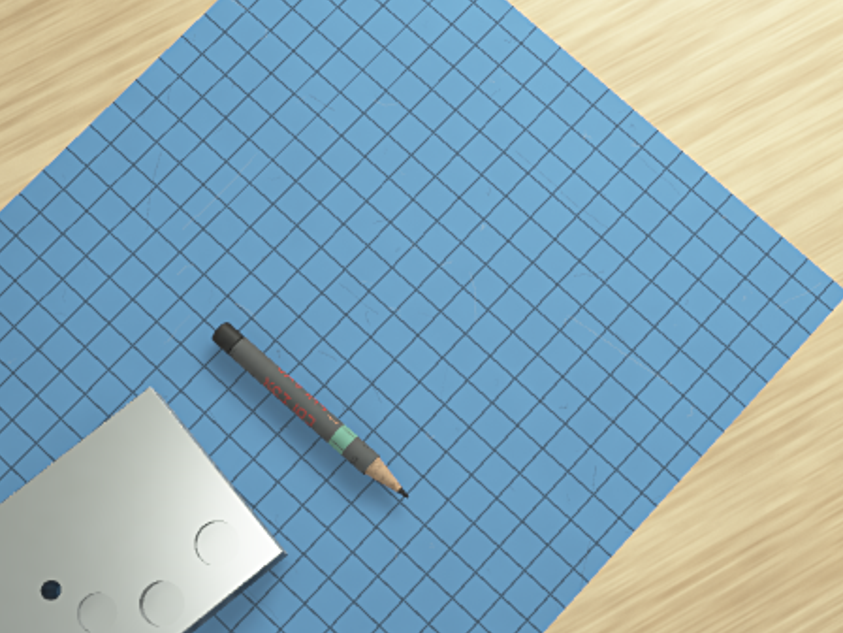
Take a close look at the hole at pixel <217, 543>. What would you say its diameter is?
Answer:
2.2 cm.
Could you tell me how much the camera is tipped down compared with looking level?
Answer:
75 degrees.
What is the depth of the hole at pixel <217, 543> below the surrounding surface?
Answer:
0.7 cm.
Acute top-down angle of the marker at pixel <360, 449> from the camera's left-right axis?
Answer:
42 degrees.
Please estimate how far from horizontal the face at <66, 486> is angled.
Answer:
0 degrees.
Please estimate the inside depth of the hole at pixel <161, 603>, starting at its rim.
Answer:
0.8 cm.
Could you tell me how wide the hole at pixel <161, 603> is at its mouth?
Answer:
2.2 cm.
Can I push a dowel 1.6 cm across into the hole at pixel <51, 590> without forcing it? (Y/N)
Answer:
N.
